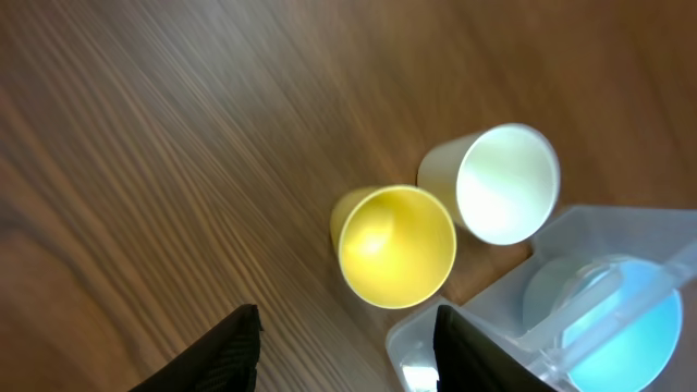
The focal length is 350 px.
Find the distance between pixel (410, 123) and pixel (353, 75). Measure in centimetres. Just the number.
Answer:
6.1
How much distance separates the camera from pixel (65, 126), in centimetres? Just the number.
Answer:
23.8
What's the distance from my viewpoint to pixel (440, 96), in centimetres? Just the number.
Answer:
29.7
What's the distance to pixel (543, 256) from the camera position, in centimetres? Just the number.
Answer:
33.5
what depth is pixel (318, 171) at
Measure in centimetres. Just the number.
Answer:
28.1
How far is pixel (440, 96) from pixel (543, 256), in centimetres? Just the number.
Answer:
18.2
